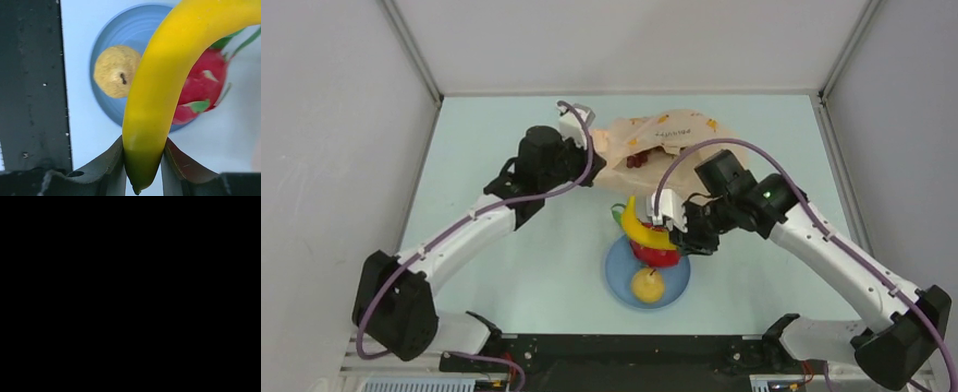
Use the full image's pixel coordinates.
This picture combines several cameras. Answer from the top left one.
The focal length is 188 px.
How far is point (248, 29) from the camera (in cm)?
30.0
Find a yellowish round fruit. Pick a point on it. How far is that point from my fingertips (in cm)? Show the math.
Where the fingertips would meet: pixel (141, 134), depth ~ 14.9 cm
Yellowish round fruit: pixel (115, 71), depth ~ 22.2 cm
Ahead = object depth - fingertip depth = 22.2 - 14.9 = 7.3 cm
Right of the fingertips ~ -3.1 cm
Down from the fingertips ~ -6.6 cm
Straight-line distance = sqrt(ahead**2 + right**2 + down**2) = sqrt(7.3**2 + (-3.1)**2 + (-6.6)**2) = 10.3 cm
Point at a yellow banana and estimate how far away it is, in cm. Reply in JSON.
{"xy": [165, 72], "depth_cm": 9.6}
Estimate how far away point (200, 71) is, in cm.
21.5
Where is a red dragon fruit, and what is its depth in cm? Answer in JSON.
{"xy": [203, 84], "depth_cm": 21.6}
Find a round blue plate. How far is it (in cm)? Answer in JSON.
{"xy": [101, 42], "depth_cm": 28.4}
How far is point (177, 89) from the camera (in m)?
0.10
